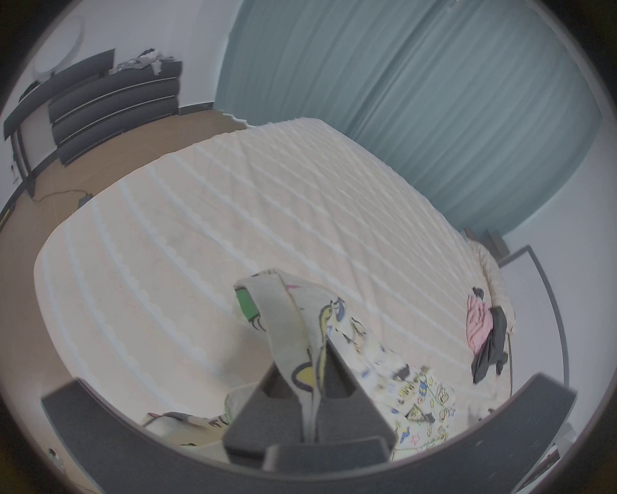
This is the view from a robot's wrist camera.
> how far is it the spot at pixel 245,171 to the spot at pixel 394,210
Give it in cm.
I'd say 56.6 cm.
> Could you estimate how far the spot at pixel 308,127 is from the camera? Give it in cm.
78.9 cm from the camera.
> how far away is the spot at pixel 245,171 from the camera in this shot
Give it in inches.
Maybe 15.5 in.
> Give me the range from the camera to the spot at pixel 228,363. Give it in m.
That's 0.184 m.
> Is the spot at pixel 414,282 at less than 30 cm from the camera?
No
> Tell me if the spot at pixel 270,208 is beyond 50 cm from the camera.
No
